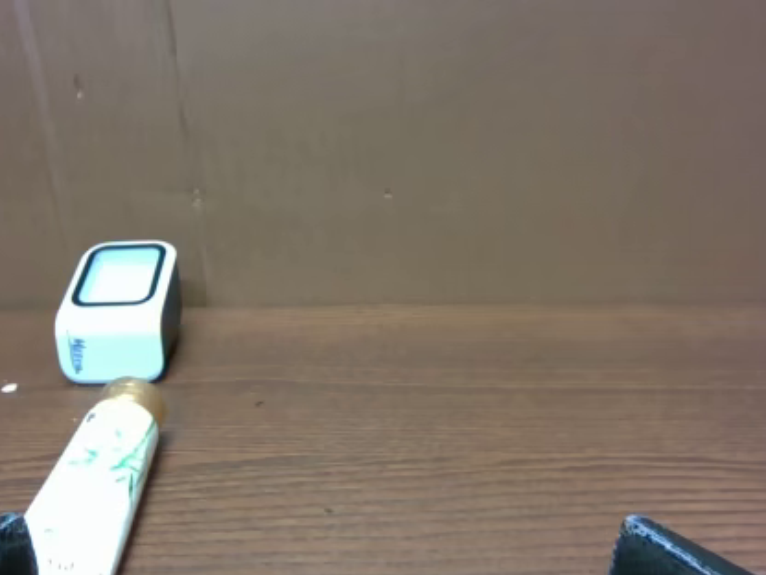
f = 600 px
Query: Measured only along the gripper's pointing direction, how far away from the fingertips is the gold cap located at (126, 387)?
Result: 11.7 inches.
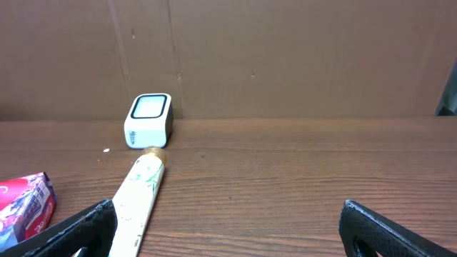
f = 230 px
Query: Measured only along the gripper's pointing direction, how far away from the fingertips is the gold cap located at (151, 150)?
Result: 11.7 inches.
